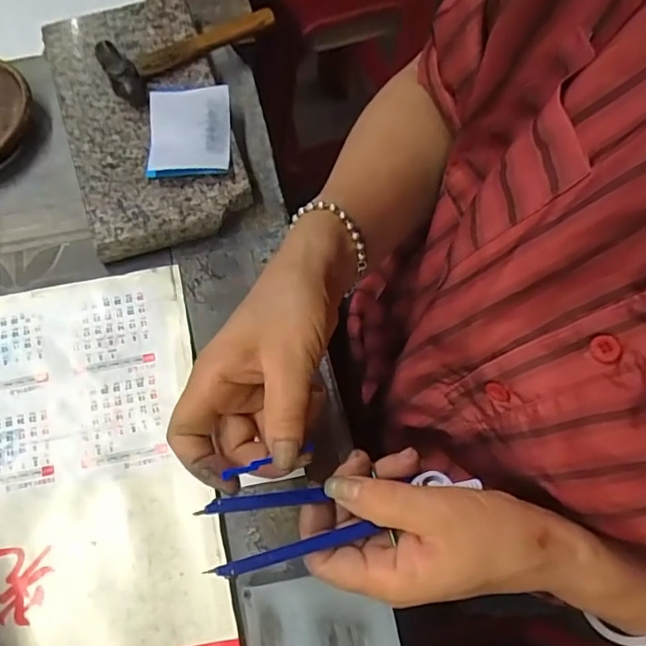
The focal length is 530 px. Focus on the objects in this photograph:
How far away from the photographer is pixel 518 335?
284 millimetres

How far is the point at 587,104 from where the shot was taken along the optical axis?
0.858ft

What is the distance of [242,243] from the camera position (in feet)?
1.415

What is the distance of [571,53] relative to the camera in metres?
0.288

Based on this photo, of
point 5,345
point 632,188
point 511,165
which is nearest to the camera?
point 632,188

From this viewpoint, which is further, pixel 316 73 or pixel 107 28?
pixel 316 73

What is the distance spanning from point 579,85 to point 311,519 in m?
0.233

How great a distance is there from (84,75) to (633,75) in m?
0.415

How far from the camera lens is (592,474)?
258 mm

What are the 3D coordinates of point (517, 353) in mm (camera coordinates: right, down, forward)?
(94, 17, 282)

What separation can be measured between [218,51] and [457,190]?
26.8cm

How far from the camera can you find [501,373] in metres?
0.290

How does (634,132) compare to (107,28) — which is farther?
(107,28)

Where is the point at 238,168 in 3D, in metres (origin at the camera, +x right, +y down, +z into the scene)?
(-0.070, -0.120, 0.434)

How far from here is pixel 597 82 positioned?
10.07 inches

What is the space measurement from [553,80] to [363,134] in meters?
0.123

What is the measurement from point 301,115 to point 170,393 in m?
1.178

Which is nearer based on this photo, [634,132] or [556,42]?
[634,132]

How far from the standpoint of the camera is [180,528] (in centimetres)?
33.6

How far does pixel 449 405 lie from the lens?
337 mm

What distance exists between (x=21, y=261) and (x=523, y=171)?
1.189ft

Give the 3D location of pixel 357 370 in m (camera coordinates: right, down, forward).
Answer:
(0.029, 0.045, 0.489)

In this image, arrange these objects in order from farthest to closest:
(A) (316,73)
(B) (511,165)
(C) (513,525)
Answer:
(A) (316,73) → (B) (511,165) → (C) (513,525)
